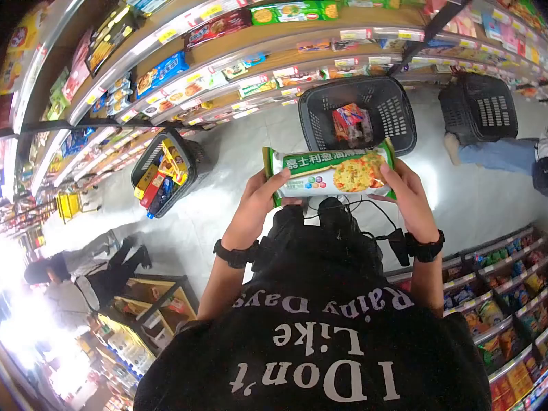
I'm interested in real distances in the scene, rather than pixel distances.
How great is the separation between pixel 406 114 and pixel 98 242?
3.009 m

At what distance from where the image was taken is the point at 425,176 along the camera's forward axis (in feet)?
4.551

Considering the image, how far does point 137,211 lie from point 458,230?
2.930 meters

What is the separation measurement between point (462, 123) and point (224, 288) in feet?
5.086

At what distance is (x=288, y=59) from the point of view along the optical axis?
0.652 m

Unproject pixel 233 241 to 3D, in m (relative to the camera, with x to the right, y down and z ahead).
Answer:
(-0.065, 0.057, 0.330)

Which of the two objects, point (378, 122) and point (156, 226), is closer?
point (378, 122)

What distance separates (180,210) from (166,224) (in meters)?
0.262

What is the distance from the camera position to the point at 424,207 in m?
0.267

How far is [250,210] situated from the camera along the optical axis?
12.42 inches

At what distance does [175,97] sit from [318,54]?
0.590m

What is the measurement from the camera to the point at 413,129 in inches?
30.34

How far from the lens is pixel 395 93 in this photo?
2.555ft

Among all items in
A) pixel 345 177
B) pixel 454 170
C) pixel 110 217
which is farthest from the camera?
pixel 110 217

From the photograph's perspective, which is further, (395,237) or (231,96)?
(231,96)

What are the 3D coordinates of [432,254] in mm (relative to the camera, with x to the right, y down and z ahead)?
(255, 77, 262)

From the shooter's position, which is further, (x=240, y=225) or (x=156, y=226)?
(x=156, y=226)

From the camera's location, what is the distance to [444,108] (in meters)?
0.932

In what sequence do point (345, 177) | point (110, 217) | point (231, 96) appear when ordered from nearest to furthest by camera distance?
point (345, 177), point (231, 96), point (110, 217)

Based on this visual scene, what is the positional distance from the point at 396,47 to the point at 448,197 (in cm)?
125.4

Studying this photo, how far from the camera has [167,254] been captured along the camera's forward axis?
5.812 feet

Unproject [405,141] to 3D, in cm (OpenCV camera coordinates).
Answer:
(63.4, -31.7, 84.3)

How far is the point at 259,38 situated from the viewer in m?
0.475
